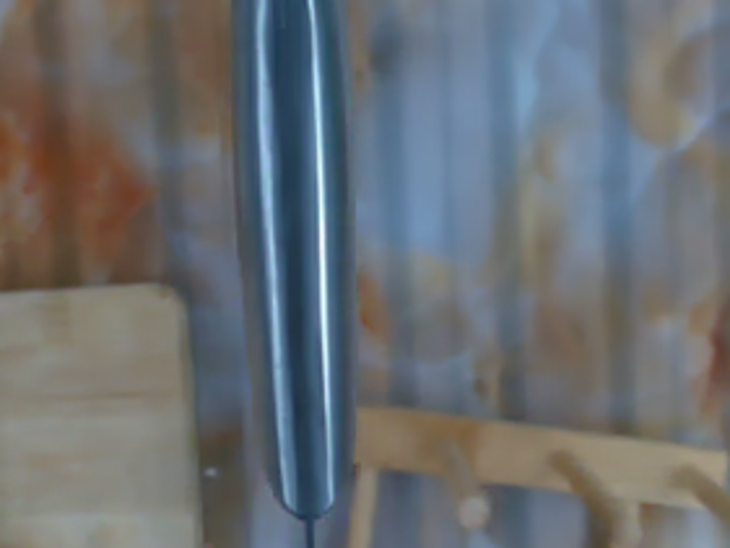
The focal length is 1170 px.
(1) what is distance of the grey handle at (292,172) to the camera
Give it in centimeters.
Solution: It's roughly 16.4 centimeters from the lens.
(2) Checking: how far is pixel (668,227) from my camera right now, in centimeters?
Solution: Roughly 43.3 centimeters from the viewpoint.
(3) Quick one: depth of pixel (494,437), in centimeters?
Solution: Pixel (494,437) sits about 42.3 centimeters away.
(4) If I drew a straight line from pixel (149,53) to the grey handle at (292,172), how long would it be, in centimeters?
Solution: About 27.7 centimeters, straight-line.
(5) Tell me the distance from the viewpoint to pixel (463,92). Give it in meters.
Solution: About 0.428 meters from the camera.
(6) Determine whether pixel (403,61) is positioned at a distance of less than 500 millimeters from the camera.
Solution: Yes.
